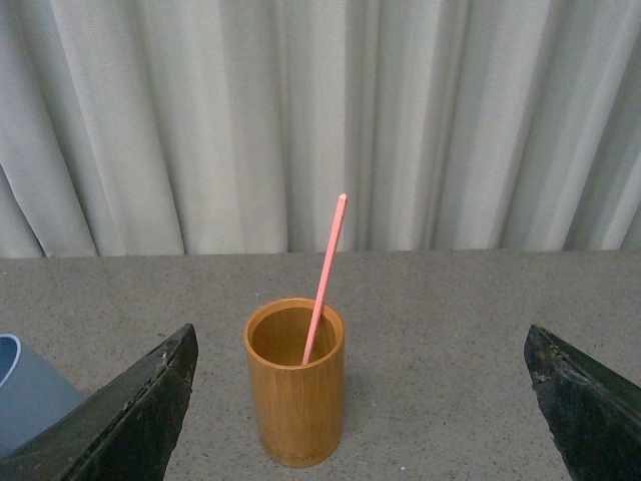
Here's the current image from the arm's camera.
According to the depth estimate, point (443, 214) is 0.685 metres from the camera.
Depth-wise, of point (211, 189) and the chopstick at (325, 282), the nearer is the chopstick at (325, 282).
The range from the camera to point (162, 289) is 0.570 metres.
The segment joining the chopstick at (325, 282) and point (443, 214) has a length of 0.415 metres.
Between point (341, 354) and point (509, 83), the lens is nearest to point (341, 354).
